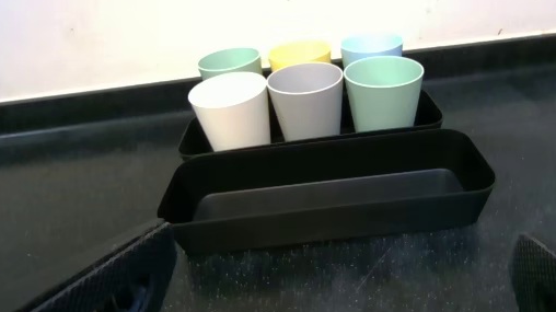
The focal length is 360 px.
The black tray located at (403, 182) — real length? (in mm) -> 254 millimetres
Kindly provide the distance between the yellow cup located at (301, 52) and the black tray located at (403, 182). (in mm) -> 194 millimetres
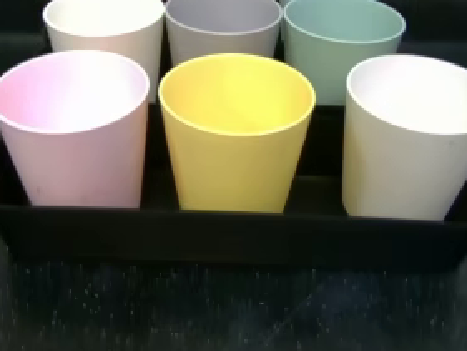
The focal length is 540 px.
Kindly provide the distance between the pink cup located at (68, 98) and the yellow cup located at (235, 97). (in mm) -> 87 millimetres
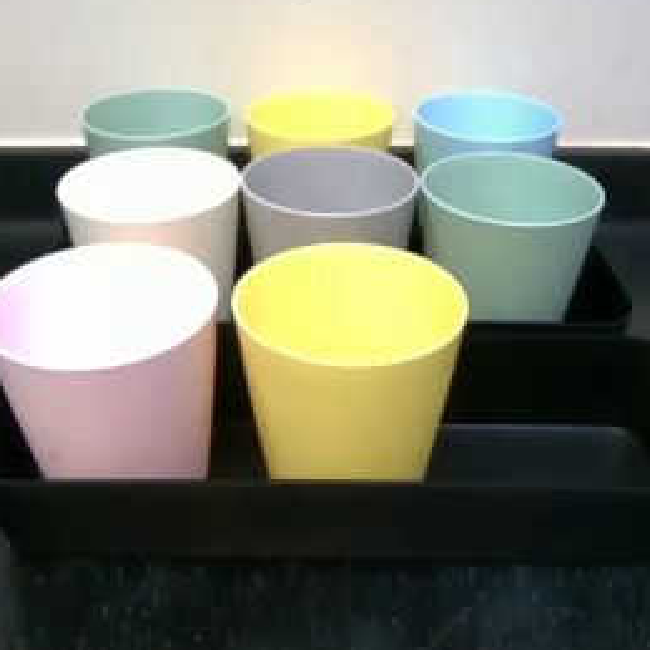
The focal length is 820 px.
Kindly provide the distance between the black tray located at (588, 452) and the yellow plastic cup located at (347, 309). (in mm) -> 116 millimetres
